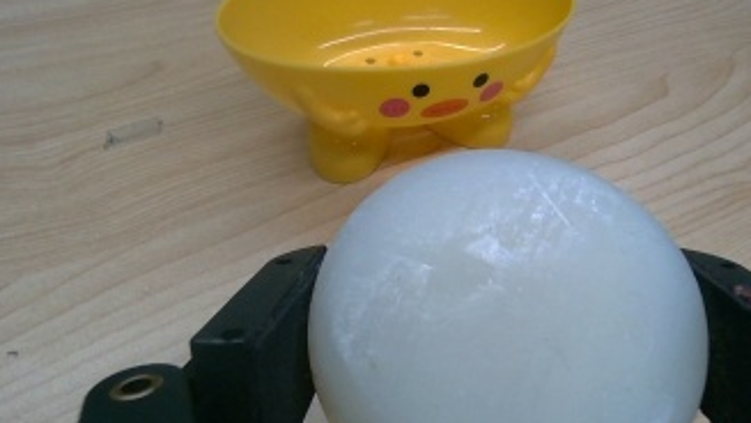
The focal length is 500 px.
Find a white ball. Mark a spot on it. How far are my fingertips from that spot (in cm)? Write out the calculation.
Where the fingertips would meet: at (490, 284), depth ≈ 11.4 cm
White ball: at (511, 336), depth ≈ 7.1 cm
Ahead = object depth − fingertip depth = 7.1 − 11.4 = -4.3 cm
Right of the fingertips ≈ -0.1 cm
Down from the fingertips ≈ 0.5 cm
Distance = √(ahead² + right² + down²) = √((-4.3)² + (-0.1)² + 0.5²) = 4.3 cm
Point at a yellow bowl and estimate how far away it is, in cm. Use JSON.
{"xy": [384, 51], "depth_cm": 20.2}
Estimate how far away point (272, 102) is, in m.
0.22
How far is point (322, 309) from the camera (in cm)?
7.7
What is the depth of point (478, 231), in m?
0.08
